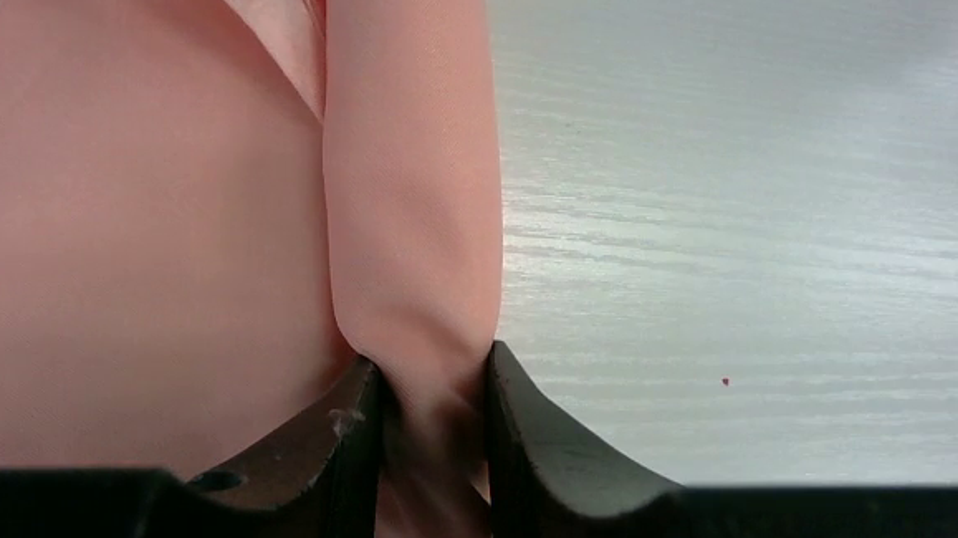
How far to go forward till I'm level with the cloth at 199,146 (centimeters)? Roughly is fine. 4
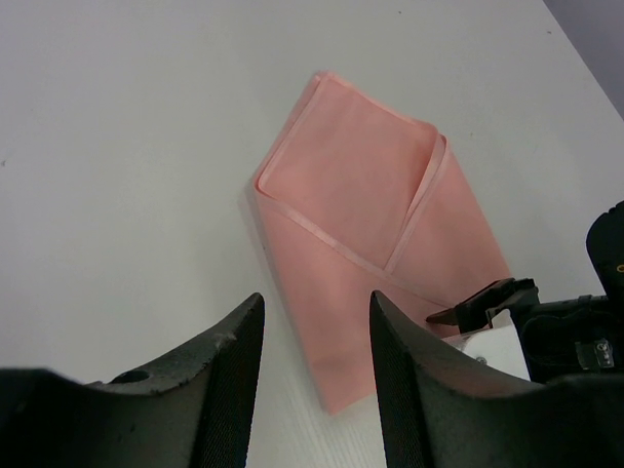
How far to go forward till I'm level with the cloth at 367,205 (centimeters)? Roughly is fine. 22
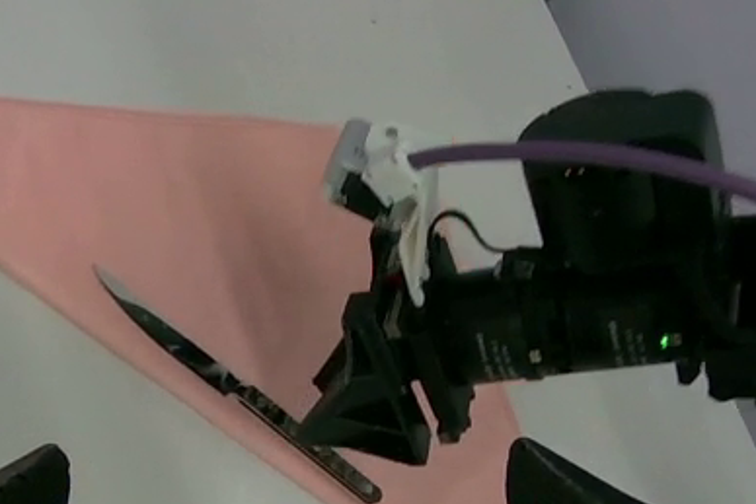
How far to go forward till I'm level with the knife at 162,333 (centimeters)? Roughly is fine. 23
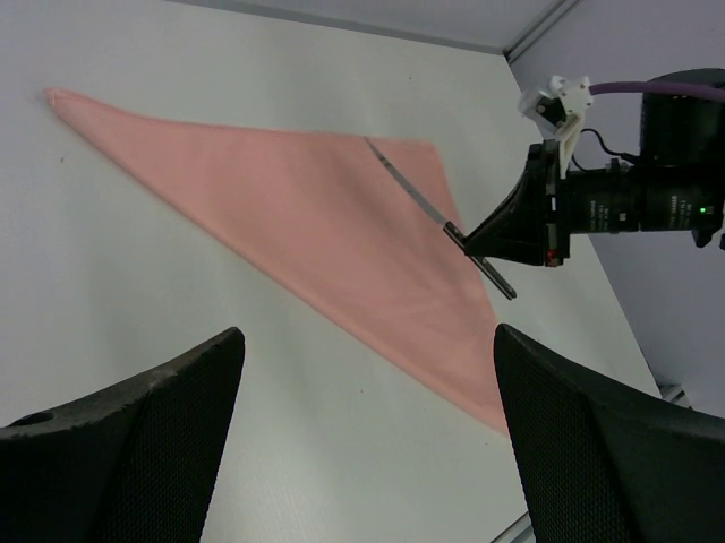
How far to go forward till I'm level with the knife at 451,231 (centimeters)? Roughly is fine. 25
